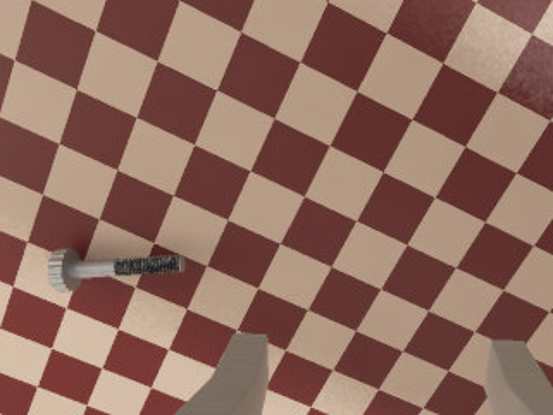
[INFO] camera depth of the spot at column 228, row 217 (inches): 10.7
[INFO] camera range to the bolt at column 76, row 267 (inches): 10.9
[INFO] the spot at column 321, row 305 depth from viewpoint (inches): 11.1
[INFO] depth to the spot at column 100, row 95 (inches): 10.2
[INFO] Euclidean the bolt at column 76, row 267–the spot at column 498, row 38 (inches): 8.0
